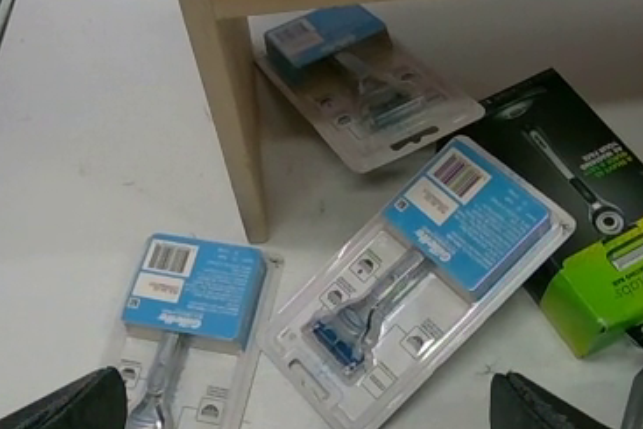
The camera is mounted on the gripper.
**How far do I need to slide sideways to line up with the black-and-lime Gillette box at (626, 270)? Roughly is fine.**
Right: 18 cm.

**How far ahead, along the approach direction, is the black-and-lime Gillette box at (626, 270) from the gripper fingers? Roughly is fine.**
20 cm.

